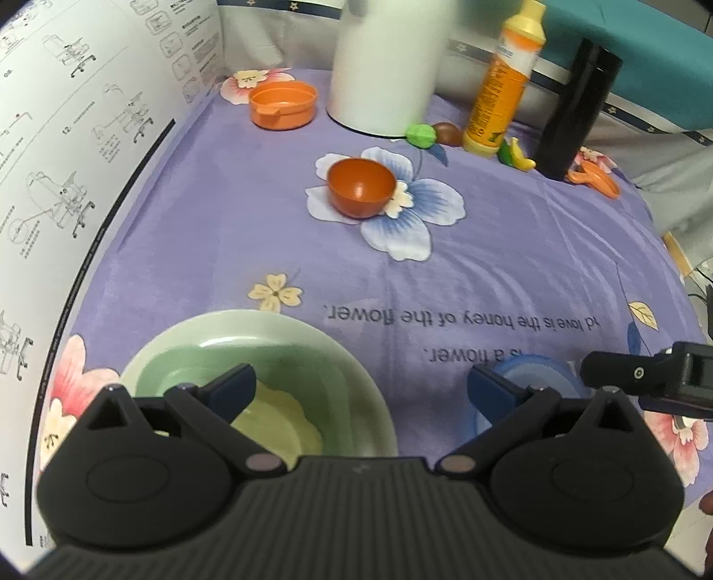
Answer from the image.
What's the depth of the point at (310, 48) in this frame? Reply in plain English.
The estimated depth of the point at (310, 48) from the camera is 0.442 metres.
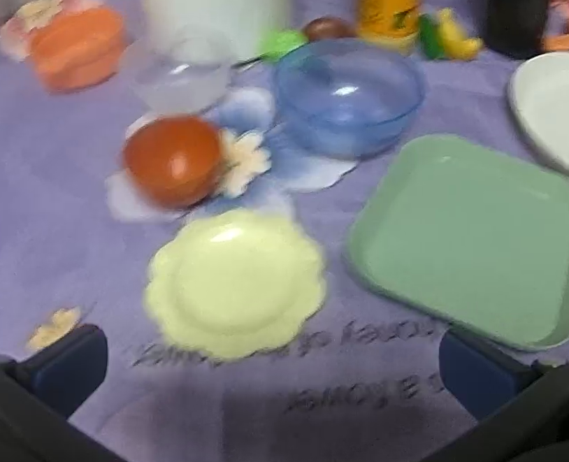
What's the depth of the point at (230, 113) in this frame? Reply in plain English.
The estimated depth of the point at (230, 113) from the camera is 0.394 metres.
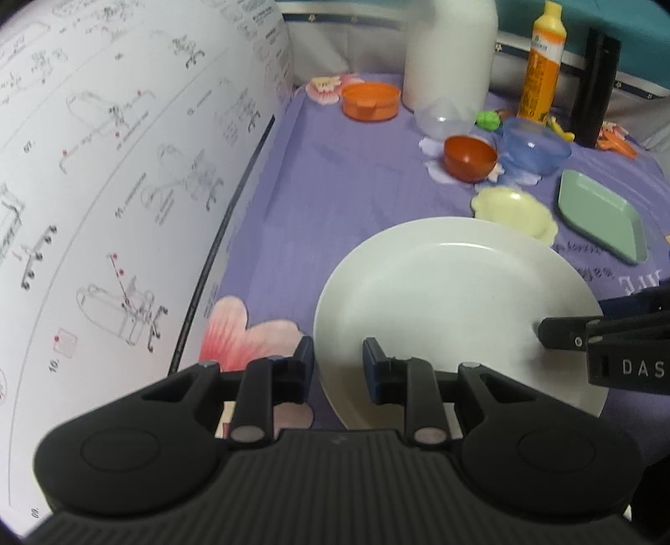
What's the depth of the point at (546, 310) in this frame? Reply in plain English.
The estimated depth of the point at (546, 310) from the camera is 0.170 metres.
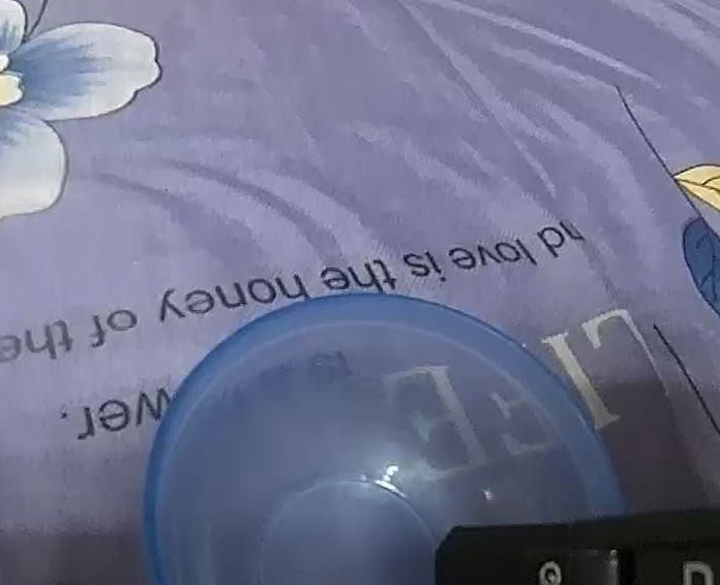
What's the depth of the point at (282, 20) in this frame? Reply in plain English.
The estimated depth of the point at (282, 20) from the camera is 0.365 metres.
